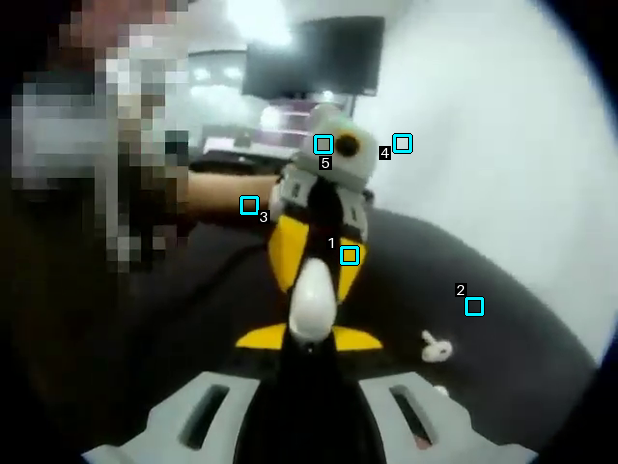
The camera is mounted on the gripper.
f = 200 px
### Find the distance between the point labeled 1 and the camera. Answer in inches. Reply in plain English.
Maybe 5.4 in.

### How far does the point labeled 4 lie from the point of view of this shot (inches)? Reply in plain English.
That's 37.0 in.

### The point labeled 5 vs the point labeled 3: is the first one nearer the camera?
yes

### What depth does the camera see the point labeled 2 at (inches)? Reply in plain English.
It's 7.1 in away.

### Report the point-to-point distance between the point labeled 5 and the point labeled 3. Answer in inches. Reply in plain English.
Straight line: 6.1 in.

